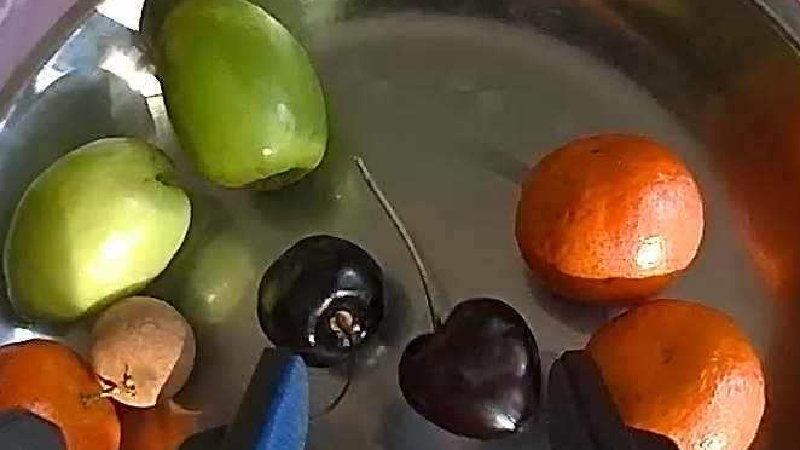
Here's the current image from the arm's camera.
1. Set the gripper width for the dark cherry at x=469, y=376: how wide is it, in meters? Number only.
0.026
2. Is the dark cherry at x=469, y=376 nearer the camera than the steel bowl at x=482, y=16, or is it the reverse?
dark cherry
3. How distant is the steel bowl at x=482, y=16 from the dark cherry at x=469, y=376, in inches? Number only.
3.7
